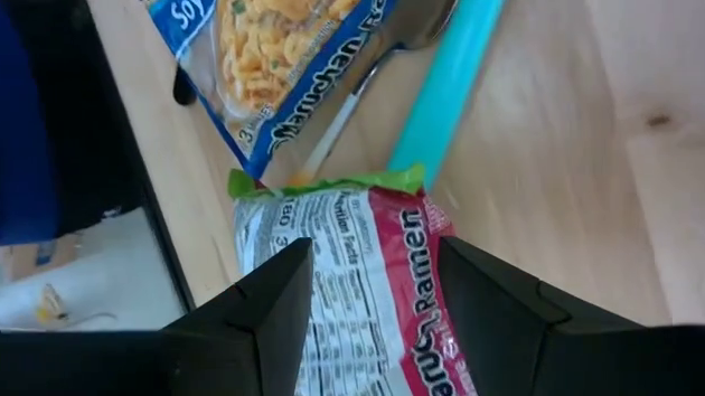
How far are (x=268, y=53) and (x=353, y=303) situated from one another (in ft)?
0.294

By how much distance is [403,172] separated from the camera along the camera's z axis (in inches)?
4.79

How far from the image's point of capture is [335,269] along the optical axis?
0.410ft

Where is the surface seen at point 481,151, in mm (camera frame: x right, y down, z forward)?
(49, -18, 138)

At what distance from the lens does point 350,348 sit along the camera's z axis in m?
0.127

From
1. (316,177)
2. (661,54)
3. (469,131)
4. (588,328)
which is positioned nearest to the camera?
(588,328)

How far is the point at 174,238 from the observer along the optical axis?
0.271 meters

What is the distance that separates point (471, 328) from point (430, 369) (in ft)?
0.146

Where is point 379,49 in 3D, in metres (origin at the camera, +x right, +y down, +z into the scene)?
(0.011, -0.061, 0.149)

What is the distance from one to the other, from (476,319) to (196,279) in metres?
0.236

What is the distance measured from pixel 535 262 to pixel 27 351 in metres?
0.144

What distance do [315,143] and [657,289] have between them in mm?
144

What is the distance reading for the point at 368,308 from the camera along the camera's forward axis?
0.122 m

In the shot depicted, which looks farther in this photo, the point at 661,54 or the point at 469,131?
the point at 469,131

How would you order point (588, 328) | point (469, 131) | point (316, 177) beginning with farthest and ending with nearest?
point (316, 177)
point (469, 131)
point (588, 328)

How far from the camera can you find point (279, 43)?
0.394 ft

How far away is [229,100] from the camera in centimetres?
13.5

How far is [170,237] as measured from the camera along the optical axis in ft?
0.896

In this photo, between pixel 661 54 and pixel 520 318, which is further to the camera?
pixel 661 54

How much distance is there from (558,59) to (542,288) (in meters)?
0.083

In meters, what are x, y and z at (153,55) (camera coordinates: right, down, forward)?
(-0.128, -0.092, 0.232)

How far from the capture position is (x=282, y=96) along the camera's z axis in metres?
0.131

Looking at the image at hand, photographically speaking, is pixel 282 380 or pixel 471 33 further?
pixel 471 33
